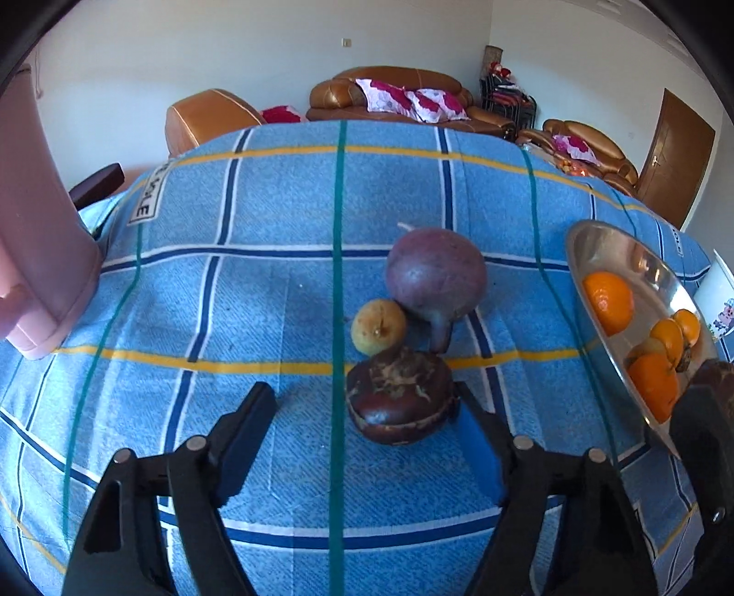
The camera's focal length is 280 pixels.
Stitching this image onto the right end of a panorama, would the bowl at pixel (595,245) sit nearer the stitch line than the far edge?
no

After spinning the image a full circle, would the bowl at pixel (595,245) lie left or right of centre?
right

